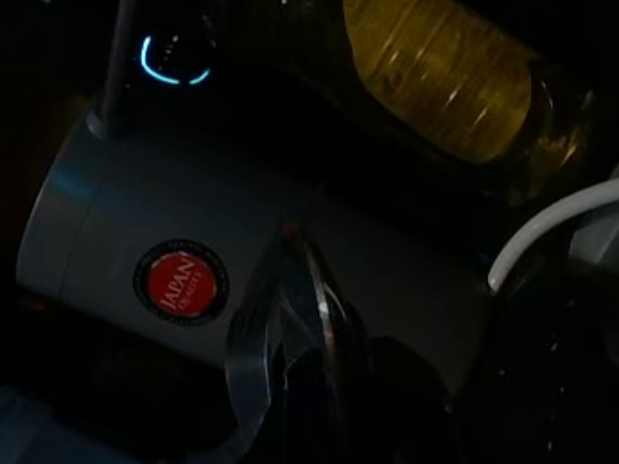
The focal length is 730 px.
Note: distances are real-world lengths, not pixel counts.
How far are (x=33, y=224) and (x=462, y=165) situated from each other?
9.80 inches

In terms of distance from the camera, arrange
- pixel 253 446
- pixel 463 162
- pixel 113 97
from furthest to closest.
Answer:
pixel 463 162 → pixel 113 97 → pixel 253 446

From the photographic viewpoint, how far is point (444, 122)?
0.443 metres

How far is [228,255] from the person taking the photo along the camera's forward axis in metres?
0.365

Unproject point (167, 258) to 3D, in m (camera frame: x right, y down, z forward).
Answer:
(-0.070, 0.013, 0.362)

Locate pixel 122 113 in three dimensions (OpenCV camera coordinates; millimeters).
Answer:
(-93, -59, 367)

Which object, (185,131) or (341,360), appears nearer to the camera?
(341,360)

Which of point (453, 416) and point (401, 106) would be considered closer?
point (453, 416)

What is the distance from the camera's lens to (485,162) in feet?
1.472

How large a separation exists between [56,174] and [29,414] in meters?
0.137

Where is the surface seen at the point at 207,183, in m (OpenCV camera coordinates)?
(-0.052, -0.025, 0.374)

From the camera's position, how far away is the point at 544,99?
17.28 inches

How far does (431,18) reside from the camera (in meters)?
0.429

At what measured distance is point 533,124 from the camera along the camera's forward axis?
0.440 m

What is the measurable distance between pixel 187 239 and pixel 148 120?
0.227ft

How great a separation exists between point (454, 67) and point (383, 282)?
13.6cm

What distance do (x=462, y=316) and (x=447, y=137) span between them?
0.111 m

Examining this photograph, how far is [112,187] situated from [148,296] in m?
0.057

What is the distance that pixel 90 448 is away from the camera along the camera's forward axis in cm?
45.2

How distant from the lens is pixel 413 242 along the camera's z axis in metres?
0.427

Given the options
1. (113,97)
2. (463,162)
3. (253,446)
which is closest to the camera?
(253,446)

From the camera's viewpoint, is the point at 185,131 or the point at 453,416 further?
the point at 185,131

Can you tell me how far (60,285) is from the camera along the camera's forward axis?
1.225 ft
